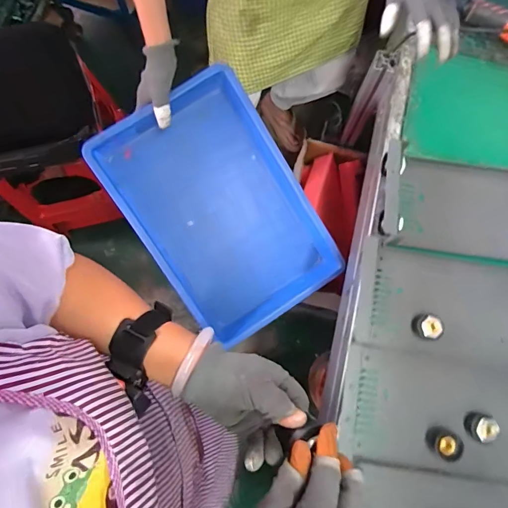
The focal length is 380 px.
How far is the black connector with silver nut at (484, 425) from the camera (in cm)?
52.0
